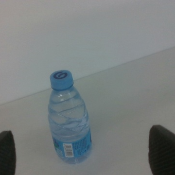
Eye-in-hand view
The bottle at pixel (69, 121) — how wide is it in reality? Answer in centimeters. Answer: 6.1cm wide.
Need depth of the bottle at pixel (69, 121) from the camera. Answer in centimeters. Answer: It's about 31.9cm away.
